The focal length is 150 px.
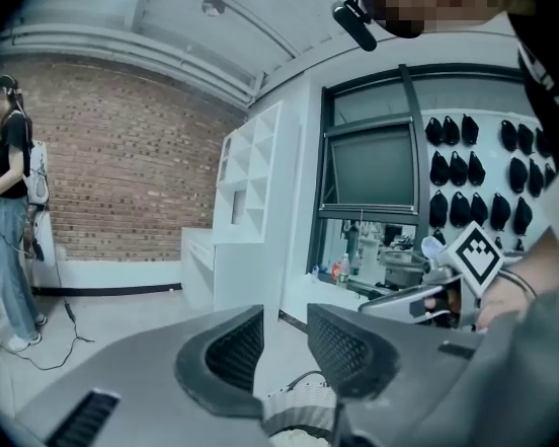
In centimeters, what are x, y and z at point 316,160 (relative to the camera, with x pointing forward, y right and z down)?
(143.3, 36.4, -62.8)

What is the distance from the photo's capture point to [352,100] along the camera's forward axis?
138.4cm

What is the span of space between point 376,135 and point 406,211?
31.37 inches

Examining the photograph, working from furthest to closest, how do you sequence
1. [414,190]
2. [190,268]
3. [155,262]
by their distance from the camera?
[155,262], [190,268], [414,190]

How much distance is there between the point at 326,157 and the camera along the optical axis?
1.433 meters

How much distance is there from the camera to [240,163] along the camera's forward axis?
1.614 meters

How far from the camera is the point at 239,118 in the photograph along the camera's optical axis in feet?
6.486

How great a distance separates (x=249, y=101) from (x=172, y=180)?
1436 mm

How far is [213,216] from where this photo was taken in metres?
1.880

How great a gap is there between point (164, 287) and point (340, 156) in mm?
2423

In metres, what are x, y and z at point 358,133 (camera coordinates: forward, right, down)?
(1.275, 0.776, -0.898)

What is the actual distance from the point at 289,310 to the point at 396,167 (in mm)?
1604

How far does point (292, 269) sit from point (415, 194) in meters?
1.149

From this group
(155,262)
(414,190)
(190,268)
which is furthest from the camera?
(155,262)

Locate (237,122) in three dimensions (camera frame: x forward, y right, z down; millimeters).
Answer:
(1964, -619, -1480)

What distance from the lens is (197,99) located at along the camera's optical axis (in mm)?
1512

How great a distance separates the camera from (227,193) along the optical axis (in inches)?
72.17

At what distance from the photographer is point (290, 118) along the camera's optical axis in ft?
3.764

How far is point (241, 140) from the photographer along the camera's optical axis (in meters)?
1.523

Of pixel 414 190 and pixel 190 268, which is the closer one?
pixel 414 190

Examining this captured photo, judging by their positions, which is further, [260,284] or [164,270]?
[164,270]

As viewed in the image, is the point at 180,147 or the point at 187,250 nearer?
the point at 187,250

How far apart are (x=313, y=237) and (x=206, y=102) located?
2156 mm
